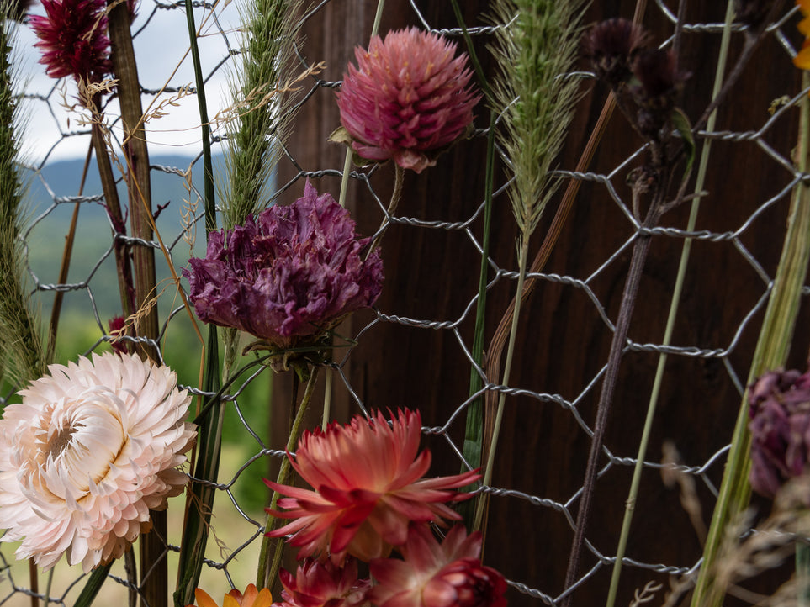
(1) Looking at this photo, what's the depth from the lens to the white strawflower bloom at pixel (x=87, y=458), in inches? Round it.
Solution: 9 in
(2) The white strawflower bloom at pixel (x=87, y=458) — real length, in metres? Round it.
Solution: 0.05 m
